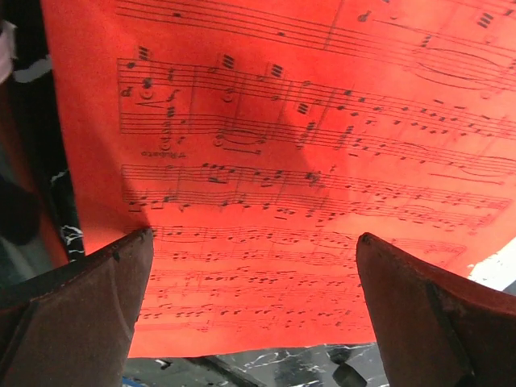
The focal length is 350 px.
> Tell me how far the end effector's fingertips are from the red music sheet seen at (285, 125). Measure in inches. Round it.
2 in
